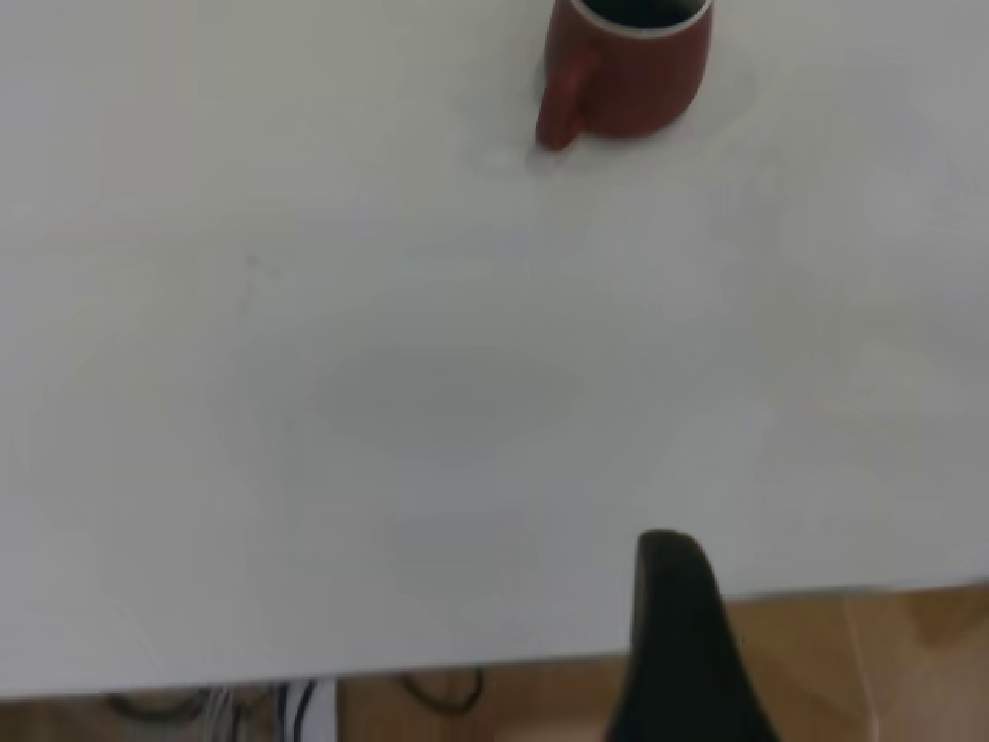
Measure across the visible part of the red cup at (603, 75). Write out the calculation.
Real span ≈ 9.0 cm
Edges: (547, 75), (702, 75)
Apparent span = 702 - 547 = 155 px
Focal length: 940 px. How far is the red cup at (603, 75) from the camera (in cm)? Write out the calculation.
Depth = focal length * real span / apparent span = 940 * 9.0 / 155 = 54.6 cm
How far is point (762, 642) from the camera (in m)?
1.352
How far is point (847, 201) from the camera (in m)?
0.562
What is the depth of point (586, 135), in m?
0.582
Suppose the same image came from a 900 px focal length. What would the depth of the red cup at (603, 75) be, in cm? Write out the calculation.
Depth = focal length * real span / apparent span = 900 * 9.0 / 155 = 52.3 cm
